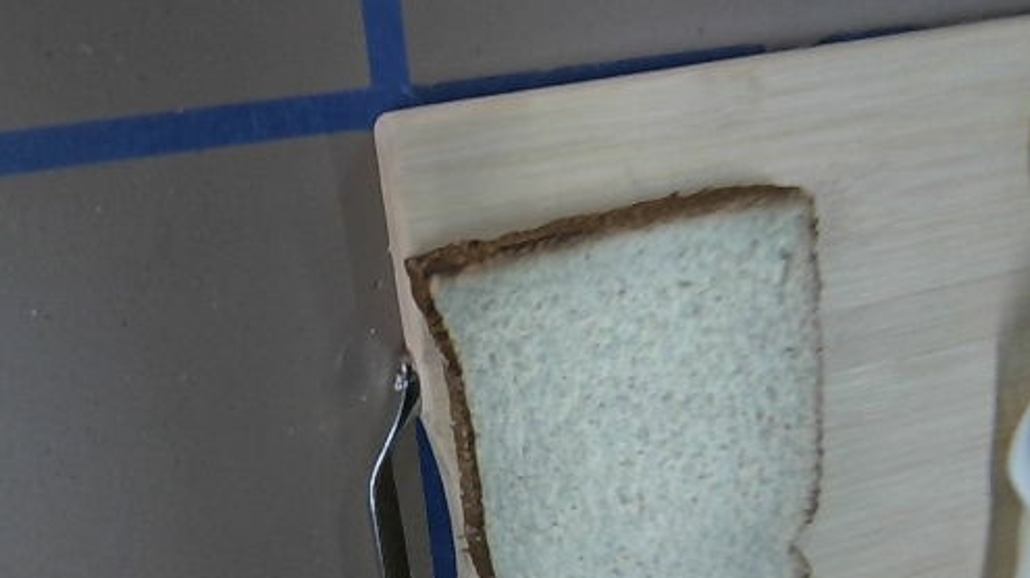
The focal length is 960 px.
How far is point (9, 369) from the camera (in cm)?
23.5
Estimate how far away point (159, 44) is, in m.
0.227
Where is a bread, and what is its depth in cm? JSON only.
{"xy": [631, 348], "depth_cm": 25.3}
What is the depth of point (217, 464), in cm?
25.4
